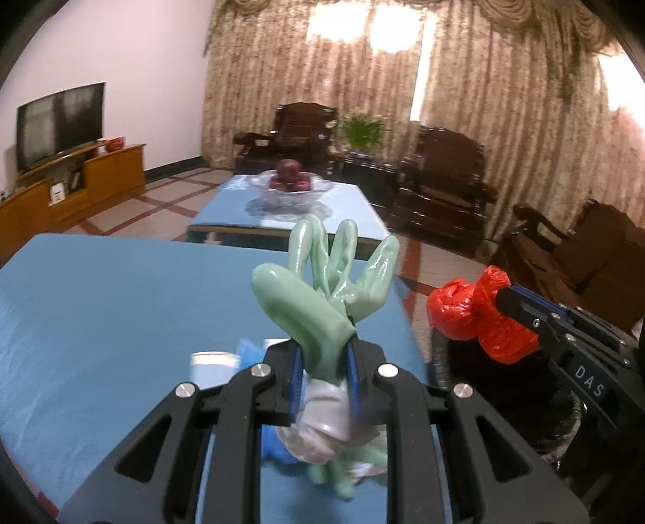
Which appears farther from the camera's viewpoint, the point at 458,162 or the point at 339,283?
the point at 458,162

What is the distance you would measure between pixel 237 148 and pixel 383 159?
2038 millimetres

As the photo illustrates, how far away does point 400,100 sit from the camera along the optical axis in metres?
2.103

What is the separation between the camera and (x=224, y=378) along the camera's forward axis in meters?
0.224

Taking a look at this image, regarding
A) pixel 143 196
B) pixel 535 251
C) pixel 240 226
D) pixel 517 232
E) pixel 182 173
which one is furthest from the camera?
pixel 182 173

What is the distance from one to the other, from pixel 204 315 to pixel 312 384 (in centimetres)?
31.0

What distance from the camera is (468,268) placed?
165.4 cm

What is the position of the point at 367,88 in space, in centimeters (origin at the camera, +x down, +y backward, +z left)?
(-189.8, -215.0, -46.3)

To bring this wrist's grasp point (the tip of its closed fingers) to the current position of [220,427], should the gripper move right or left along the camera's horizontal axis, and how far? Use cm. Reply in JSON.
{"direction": "left", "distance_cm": 2.6}

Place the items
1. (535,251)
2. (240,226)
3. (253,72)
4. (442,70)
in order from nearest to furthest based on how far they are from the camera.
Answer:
(240,226), (535,251), (442,70), (253,72)

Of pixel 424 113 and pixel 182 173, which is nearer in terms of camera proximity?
pixel 424 113

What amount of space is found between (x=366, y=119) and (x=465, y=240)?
1.316 metres

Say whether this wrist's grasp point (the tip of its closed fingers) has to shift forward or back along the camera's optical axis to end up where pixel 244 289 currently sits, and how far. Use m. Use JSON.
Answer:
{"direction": "forward", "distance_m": 0.283}

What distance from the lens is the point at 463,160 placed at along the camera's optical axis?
200.8 cm

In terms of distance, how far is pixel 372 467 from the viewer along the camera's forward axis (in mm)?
169

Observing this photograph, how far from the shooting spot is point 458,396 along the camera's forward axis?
6.1cm

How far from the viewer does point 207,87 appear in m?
2.760

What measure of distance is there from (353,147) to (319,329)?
2240 millimetres

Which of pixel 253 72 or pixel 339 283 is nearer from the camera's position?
pixel 339 283

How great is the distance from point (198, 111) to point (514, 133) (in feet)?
13.732

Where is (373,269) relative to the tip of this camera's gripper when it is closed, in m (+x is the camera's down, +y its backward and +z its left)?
(-0.032, -0.012, -0.028)

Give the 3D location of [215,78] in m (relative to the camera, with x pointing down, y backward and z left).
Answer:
(-2.767, -2.656, 1.618)

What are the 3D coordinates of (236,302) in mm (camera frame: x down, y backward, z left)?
(62, -384, 144)

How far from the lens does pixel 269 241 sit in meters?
0.641

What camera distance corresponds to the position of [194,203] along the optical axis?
2051 mm

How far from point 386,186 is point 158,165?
2.967 metres

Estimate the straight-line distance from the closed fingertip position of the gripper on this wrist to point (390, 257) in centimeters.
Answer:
5.8
